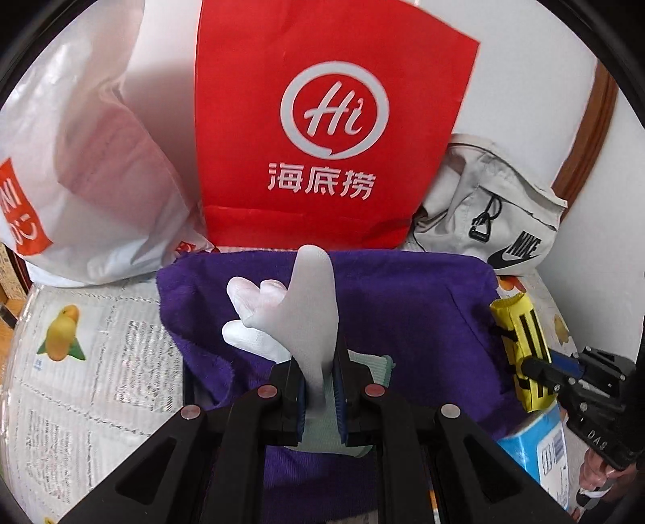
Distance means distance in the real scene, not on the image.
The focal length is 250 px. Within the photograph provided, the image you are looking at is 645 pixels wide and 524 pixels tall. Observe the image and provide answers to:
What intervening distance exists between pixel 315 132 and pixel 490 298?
268 mm

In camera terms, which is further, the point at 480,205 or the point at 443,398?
the point at 480,205

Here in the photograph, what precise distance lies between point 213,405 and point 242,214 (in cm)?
17.3

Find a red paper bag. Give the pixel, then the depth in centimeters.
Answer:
(323, 121), 16.7 centimeters

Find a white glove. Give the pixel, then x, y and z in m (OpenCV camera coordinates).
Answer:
(298, 306), at (-0.007, 0.010, 0.093)

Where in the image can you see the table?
(81, 363)

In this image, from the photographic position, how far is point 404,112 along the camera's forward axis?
0.532 feet

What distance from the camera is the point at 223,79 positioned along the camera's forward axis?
0.423ft

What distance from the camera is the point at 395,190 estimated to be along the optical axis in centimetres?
22.4

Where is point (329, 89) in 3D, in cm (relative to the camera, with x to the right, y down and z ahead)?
(0.8, -14.3, 14.6)

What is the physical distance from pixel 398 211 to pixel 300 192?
104 mm

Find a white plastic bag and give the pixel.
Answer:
[81,169]

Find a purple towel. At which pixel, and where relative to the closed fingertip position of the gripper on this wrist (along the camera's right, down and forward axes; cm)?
(403,306), offset (9.0, -0.7, 11.8)

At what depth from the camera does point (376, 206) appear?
235 millimetres

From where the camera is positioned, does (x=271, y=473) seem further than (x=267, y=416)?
Yes

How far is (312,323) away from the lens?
92 mm

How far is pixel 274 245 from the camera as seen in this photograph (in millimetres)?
262

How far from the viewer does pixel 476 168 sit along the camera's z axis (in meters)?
0.225

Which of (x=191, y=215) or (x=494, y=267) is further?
(x=494, y=267)

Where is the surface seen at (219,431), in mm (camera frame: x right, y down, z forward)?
(-31, 47, 63)

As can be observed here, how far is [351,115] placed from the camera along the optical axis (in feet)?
0.535

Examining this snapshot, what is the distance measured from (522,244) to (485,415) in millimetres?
255
